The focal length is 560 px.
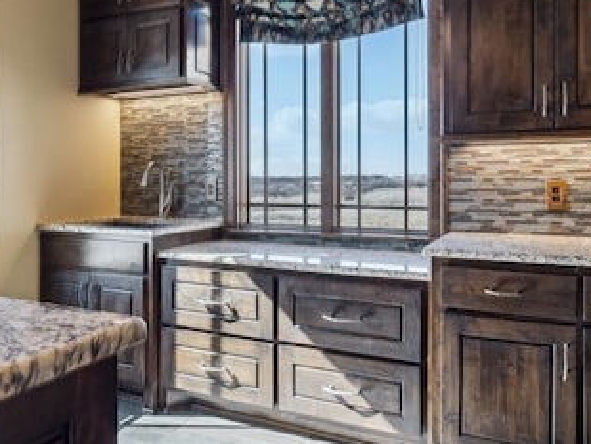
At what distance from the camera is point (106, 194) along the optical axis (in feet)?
12.7

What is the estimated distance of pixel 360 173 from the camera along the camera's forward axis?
10.5 ft

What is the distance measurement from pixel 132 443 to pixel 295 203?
153 cm

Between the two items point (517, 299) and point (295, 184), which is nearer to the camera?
point (517, 299)

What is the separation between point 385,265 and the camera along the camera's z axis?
2.57 m

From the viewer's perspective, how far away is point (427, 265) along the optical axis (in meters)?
2.51

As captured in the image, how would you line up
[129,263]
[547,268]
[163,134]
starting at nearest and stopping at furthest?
[547,268], [129,263], [163,134]

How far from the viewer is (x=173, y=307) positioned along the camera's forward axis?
3.03 m

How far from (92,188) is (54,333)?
3170mm

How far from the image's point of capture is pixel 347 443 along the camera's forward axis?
2718 mm

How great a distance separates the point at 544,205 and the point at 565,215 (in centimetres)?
10

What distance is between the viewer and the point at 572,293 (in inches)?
82.1

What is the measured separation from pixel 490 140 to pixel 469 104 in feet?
0.63

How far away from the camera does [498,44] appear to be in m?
2.40

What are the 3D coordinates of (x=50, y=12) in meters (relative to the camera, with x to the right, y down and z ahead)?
(-1.48, -1.28, 3.35)

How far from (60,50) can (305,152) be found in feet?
5.41

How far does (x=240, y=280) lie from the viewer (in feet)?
9.30

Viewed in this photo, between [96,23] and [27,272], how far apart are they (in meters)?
1.58

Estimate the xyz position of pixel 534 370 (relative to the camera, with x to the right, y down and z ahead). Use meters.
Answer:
(0.92, 0.56, 2.17)

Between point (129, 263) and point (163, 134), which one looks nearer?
point (129, 263)

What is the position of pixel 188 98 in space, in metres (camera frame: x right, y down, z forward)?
(-0.71, -0.82, 3.67)

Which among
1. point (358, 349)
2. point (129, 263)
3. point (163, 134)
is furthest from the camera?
point (163, 134)

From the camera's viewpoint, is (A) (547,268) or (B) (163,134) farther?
(B) (163,134)
